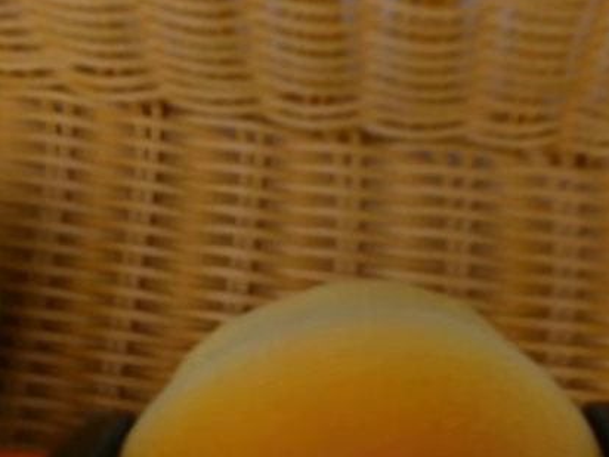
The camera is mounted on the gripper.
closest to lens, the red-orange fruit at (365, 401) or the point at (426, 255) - the red-orange fruit at (365, 401)
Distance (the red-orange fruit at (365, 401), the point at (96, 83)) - 5.3 inches
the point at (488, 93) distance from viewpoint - 7.8 inches
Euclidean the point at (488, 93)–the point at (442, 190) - 1.0 inches
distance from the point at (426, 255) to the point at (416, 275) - 0.2 inches
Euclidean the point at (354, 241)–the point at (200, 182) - 1.5 inches
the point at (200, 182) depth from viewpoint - 8.5 inches
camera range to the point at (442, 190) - 8.3 inches
